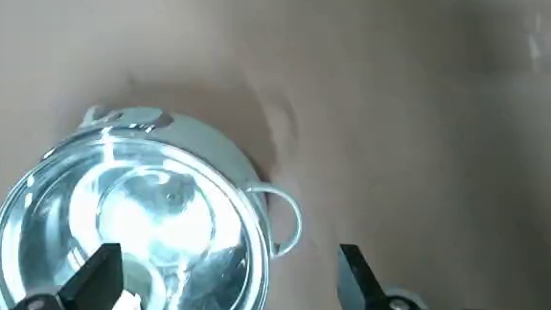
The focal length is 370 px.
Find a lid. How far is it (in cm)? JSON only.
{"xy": [113, 185], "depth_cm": 40.4}
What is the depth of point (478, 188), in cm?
46.5
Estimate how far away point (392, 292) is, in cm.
48.0
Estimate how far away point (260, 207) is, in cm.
33.6
